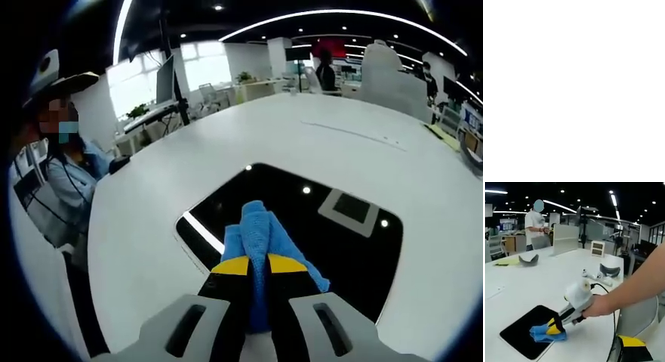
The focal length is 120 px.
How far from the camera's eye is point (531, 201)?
4978 mm

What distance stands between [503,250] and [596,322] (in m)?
3.315

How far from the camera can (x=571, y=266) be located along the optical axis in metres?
1.056

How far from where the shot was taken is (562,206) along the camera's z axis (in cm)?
557.3

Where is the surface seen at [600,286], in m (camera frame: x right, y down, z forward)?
(0.164, 0.089, 0.750)

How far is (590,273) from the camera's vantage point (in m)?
0.863

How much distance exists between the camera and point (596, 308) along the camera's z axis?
1.053ft

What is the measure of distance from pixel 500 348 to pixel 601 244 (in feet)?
5.197

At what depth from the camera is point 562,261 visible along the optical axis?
1158 millimetres

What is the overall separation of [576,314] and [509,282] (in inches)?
20.49

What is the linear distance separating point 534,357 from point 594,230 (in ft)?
21.197

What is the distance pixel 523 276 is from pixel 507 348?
1.788ft

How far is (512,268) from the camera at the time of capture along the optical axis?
0.869 m

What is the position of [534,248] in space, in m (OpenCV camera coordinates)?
(-0.597, -0.354, 1.685)

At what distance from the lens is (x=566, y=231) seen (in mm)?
1479

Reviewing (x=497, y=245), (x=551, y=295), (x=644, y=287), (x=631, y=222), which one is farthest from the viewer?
(x=631, y=222)

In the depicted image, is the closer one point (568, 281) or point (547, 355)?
point (547, 355)

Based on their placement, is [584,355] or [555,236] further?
[555,236]

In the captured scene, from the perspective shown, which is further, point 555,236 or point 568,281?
point 555,236

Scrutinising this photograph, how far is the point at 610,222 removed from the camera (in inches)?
237.95

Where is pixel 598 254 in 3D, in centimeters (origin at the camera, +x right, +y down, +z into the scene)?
(32.4, -24.8, 162.2)

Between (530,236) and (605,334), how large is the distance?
1.670 metres

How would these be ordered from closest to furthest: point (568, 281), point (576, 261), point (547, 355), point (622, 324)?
point (547, 355)
point (622, 324)
point (568, 281)
point (576, 261)
